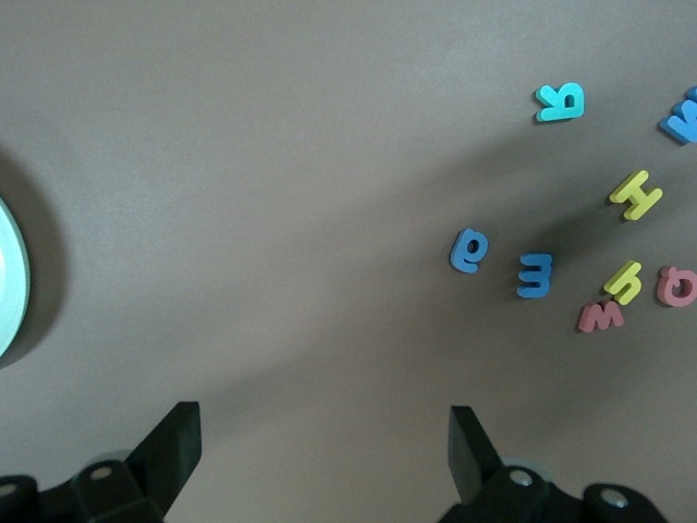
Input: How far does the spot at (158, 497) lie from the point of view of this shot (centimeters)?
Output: 12.1
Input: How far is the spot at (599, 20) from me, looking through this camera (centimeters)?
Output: 31.4
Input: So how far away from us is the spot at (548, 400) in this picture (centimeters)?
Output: 37.8
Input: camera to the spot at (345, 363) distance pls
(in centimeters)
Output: 35.3
